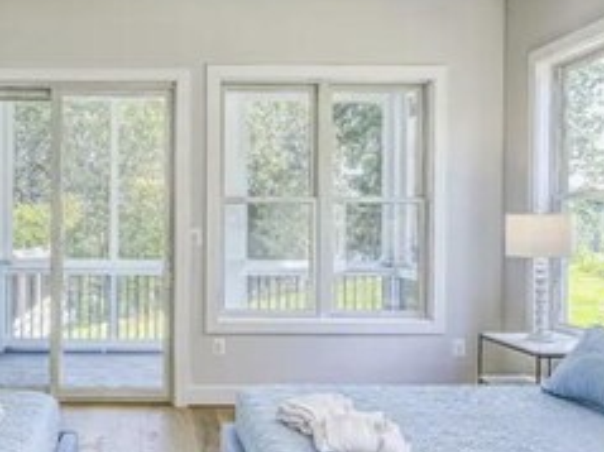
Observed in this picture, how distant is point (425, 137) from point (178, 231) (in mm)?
1829

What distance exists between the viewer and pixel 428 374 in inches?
204

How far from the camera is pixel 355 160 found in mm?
5234

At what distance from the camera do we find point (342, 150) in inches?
205

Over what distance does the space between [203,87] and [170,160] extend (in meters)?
0.54

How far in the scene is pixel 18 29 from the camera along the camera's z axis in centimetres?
450

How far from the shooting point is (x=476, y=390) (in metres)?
3.46

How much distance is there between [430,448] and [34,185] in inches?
131

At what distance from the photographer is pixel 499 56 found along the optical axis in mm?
5335

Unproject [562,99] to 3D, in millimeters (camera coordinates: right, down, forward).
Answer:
(1473, -760, 4882)

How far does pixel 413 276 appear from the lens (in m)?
5.33

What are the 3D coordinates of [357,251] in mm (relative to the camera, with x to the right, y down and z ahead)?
(325, 178, 5239)

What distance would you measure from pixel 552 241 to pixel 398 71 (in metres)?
1.60

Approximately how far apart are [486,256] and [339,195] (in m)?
1.05

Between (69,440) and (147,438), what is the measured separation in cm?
119

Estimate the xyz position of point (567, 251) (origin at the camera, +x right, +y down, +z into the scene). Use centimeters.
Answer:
(129, 13, 419)

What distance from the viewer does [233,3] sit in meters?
4.87

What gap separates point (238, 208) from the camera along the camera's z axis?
5.01 metres
